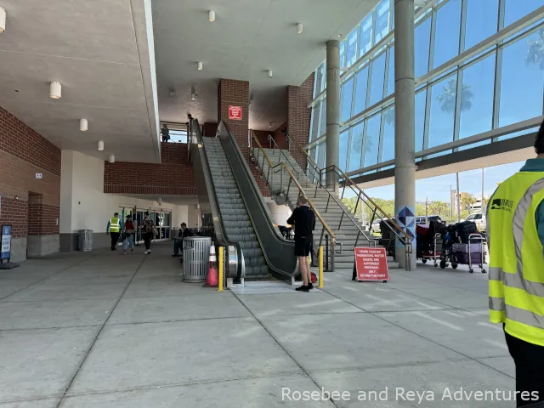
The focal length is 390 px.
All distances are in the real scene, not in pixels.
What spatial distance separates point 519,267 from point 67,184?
17.8 meters

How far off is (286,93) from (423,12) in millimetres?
8321

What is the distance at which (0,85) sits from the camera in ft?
29.6

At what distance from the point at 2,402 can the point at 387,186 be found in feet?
62.4

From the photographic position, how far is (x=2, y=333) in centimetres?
443

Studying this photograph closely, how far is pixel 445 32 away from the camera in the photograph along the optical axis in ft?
46.4

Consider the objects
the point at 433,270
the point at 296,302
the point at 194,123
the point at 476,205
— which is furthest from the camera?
the point at 476,205

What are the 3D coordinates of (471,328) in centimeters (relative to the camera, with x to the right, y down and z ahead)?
(248, 155, 486)

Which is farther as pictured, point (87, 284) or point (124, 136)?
point (124, 136)

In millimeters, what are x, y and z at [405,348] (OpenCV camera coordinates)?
(1377, 1491, 4035)

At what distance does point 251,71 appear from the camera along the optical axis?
18.6 metres

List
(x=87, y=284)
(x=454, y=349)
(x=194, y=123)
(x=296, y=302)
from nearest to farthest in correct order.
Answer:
(x=454, y=349), (x=296, y=302), (x=87, y=284), (x=194, y=123)

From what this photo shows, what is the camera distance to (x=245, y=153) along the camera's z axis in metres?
18.4

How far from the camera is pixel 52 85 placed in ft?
28.7

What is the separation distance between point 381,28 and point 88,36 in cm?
1520

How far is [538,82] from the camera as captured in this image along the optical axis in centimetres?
1044

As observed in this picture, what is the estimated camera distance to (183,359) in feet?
12.0

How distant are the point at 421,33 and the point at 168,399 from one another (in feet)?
54.5

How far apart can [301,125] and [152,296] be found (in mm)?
16115

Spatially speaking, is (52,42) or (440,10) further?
(440,10)

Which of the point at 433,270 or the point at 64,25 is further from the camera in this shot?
the point at 433,270

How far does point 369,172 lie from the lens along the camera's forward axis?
18156 millimetres

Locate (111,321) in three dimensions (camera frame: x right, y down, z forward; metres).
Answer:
(-2.05, 1.50, 4.98)
